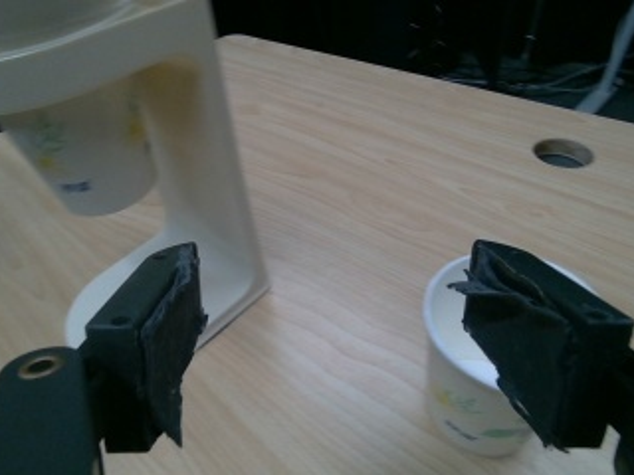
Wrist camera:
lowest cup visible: 1
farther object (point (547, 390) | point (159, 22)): point (159, 22)
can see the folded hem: 0
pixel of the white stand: (205, 198)
